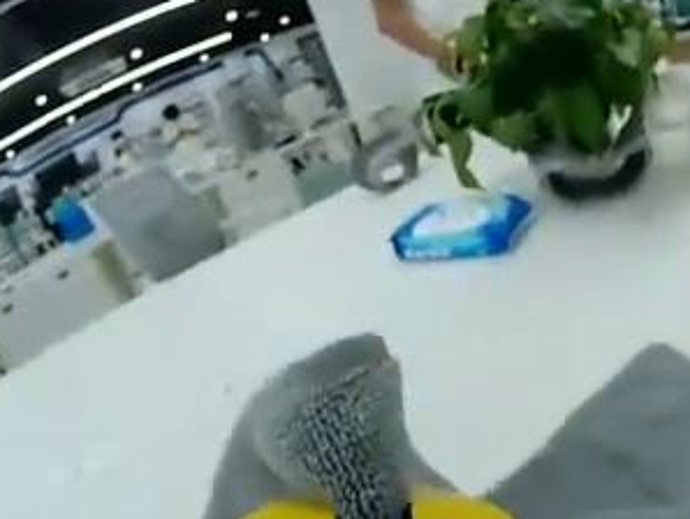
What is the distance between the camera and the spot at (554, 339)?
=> Estimated at 37.5 cm.
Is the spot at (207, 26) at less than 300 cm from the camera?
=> no
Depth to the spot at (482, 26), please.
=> Close to 56.8 cm.
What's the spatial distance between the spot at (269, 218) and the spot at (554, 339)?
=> I'd say 233.2 cm.
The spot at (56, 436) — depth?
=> I'd estimate 54.1 cm.
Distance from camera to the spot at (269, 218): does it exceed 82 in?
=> yes
